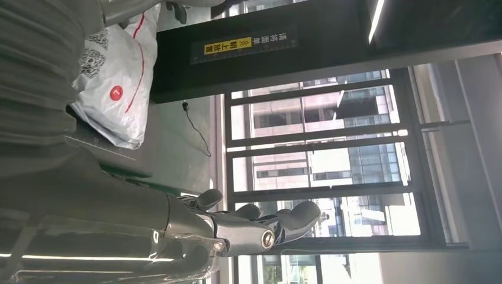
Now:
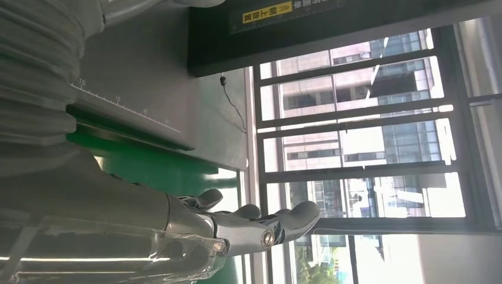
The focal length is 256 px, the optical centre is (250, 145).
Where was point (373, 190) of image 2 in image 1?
[340, 208]
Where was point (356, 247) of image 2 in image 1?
[322, 266]
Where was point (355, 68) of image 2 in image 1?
[322, 92]
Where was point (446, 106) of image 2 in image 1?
[403, 130]
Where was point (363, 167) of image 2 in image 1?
[330, 186]
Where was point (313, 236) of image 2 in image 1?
[282, 256]
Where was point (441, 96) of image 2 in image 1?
[398, 121]
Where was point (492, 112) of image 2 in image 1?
[440, 138]
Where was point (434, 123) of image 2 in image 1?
[394, 144]
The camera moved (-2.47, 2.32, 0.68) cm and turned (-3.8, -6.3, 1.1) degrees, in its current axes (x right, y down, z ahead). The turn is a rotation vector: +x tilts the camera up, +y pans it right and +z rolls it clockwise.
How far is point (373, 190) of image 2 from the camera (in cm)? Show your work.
Same point in image 1: (340, 208)
Lens distortion: small
With the camera's turn undone = (340, 208) rotated by (3.8, 6.3, -1.1) degrees = (373, 191)
Shift in y = 191 - 190 = 1 px, too small to triangulate
Depth ≈ 258.6 cm
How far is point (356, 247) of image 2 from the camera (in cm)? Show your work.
Same point in image 1: (322, 266)
Lens distortion: small
With the camera's turn undone = (322, 266) rotated by (3.8, 6.3, -1.1) degrees = (353, 248)
Shift in x = 353 - 356 = -3 px, too small to triangulate
Depth ≈ 257.5 cm
